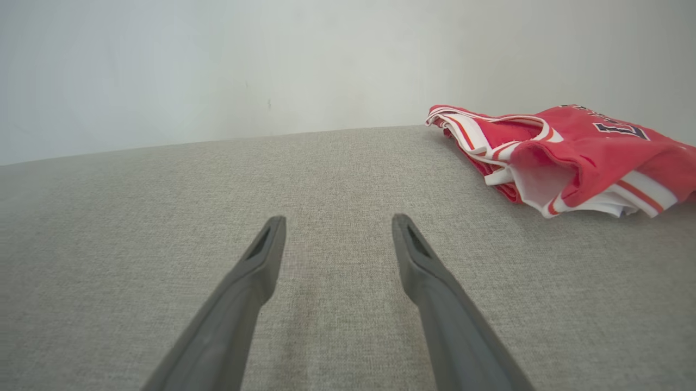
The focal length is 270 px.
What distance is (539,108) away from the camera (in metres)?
0.49

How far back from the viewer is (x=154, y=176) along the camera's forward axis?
0.26m

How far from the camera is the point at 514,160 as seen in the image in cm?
15.5

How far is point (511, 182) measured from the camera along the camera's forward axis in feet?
0.61

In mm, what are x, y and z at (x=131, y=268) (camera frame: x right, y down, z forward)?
(-135, 35, 162)

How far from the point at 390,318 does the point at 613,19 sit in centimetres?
62.5

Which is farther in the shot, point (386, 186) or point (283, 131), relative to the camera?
point (283, 131)

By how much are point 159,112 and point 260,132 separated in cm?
20.0

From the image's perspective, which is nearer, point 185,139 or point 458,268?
point 458,268

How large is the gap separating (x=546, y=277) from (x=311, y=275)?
0.416 ft

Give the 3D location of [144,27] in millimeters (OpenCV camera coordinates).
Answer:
(-348, -316, 437)

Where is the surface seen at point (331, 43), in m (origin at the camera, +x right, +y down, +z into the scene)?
(-0.029, -0.287, 0.446)

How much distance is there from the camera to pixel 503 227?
16.9cm

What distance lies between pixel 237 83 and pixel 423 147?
39.5cm

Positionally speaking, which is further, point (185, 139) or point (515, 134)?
point (185, 139)

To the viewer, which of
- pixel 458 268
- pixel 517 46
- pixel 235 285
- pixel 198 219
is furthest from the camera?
pixel 517 46

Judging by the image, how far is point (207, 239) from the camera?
0.18 metres

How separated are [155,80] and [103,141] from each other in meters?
0.20

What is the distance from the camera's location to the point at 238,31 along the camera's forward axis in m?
0.44

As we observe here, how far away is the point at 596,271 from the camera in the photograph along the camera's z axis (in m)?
0.14

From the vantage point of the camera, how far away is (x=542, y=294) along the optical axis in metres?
0.13

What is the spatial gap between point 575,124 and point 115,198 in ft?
1.34

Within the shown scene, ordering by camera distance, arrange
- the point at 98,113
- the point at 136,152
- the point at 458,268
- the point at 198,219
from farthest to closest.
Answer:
1. the point at 98,113
2. the point at 136,152
3. the point at 198,219
4. the point at 458,268
